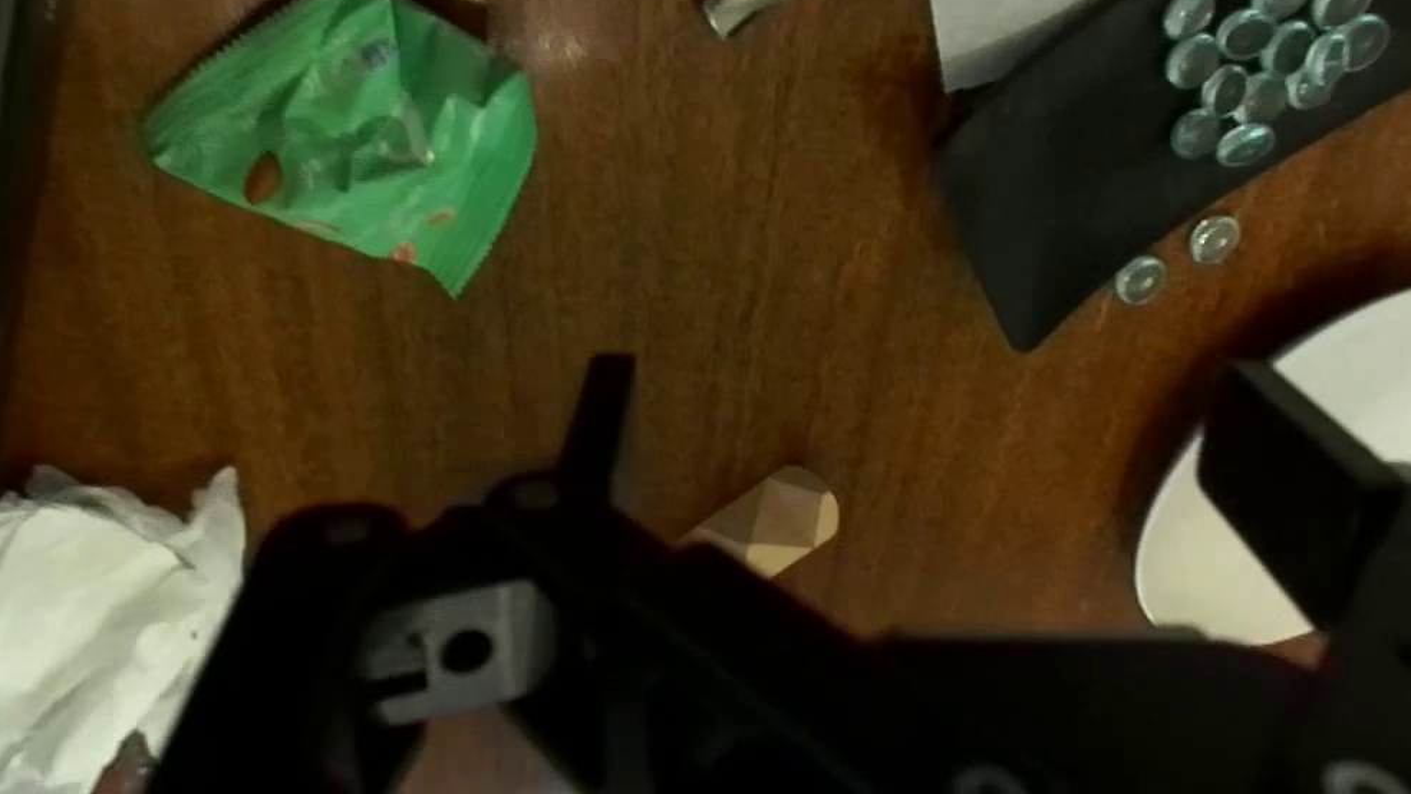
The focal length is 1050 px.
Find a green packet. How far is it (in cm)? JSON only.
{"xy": [356, 95], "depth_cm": 26.3}
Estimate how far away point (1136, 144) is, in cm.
35.9
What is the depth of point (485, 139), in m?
0.269
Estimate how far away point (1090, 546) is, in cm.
50.0
